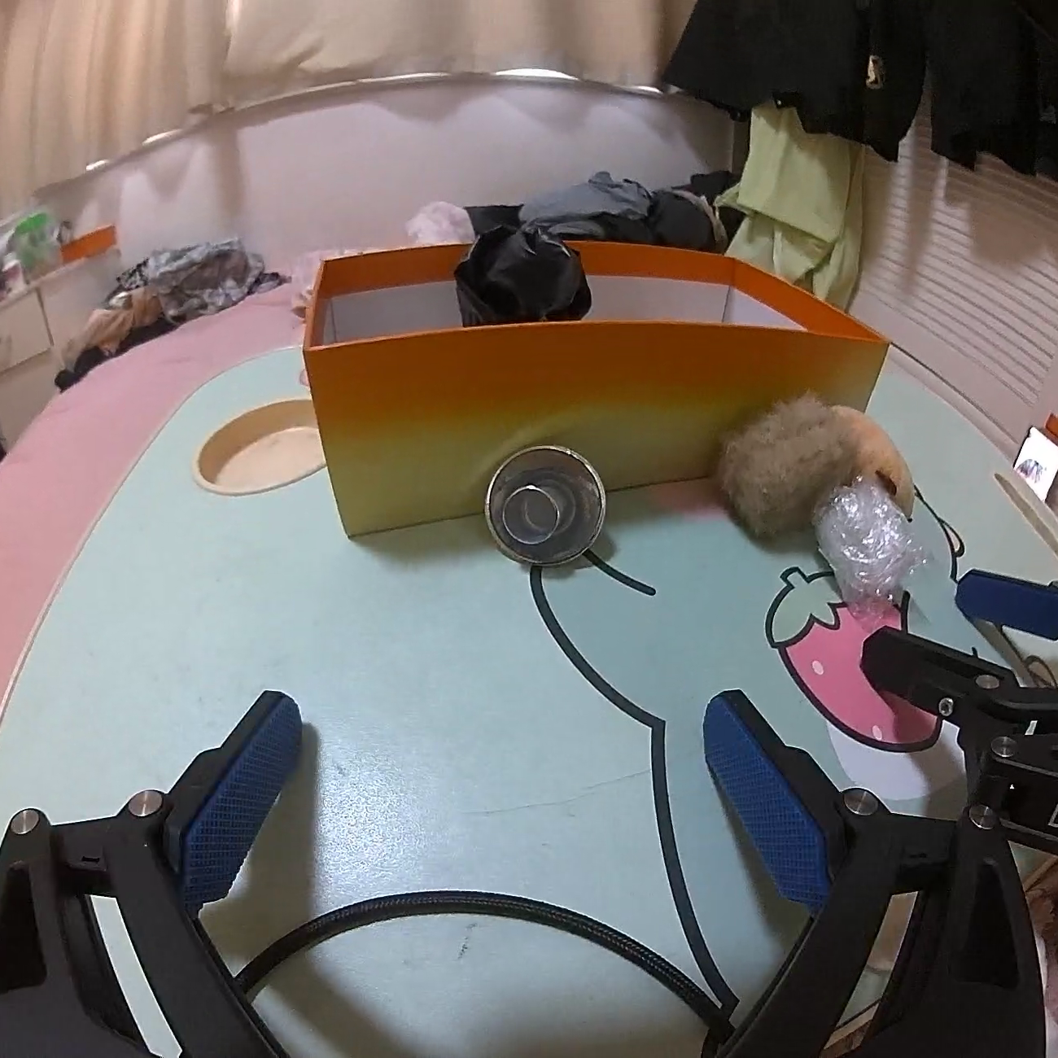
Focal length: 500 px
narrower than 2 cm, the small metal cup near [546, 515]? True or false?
false
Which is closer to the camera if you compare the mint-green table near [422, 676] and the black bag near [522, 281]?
the mint-green table
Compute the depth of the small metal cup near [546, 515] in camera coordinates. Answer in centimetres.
roughly 15.2 cm
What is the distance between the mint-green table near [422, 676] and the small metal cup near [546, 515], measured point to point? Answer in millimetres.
roughly 62 mm
